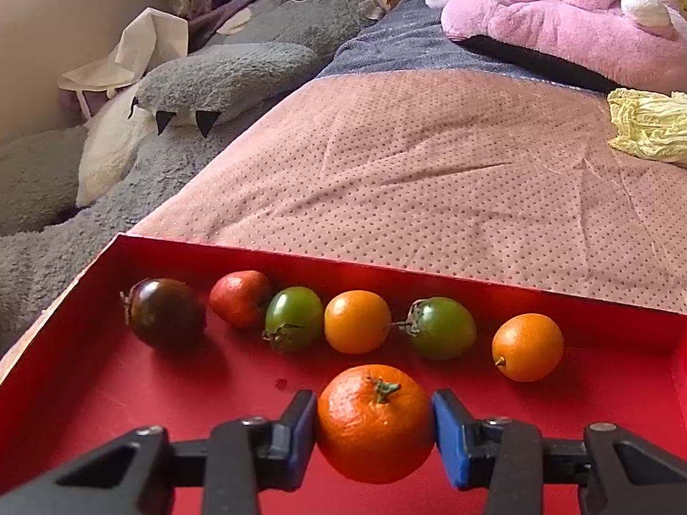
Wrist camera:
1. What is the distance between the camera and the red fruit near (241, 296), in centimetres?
Depth: 22.8 centimetres.
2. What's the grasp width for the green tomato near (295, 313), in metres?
Something like 0.027 metres.
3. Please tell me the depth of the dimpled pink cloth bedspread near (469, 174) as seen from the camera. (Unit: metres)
Approximately 0.356 metres.
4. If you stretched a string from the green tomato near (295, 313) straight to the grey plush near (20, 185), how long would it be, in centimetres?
About 80.9 centimetres, straight-line.
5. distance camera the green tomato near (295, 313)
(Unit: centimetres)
Its depth is about 22.1 centimetres.
